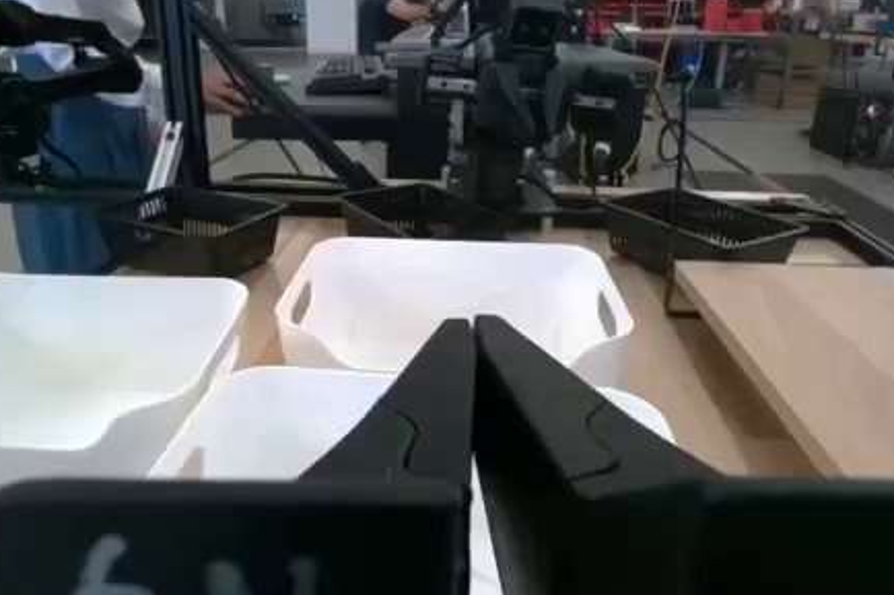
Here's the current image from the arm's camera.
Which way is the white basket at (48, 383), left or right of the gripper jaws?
left

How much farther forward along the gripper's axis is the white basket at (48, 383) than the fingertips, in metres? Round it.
0.29

